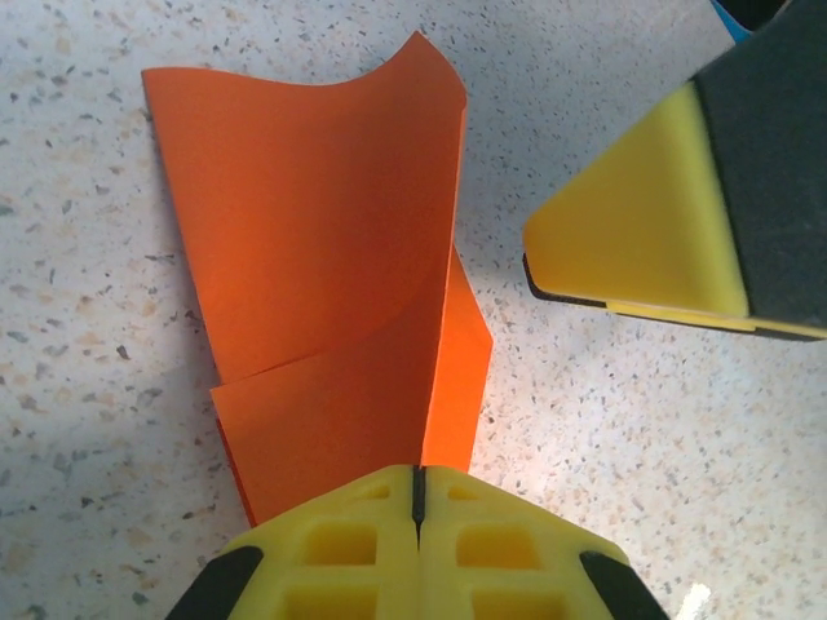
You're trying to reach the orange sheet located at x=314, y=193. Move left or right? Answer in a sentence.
For the orange sheet located at x=314, y=193, it's left.

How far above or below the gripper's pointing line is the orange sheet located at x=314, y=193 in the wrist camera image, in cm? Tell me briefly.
Around 3.3 centimeters up, I think.

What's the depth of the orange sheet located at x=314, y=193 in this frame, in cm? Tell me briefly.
Looks like 15.8 centimeters.

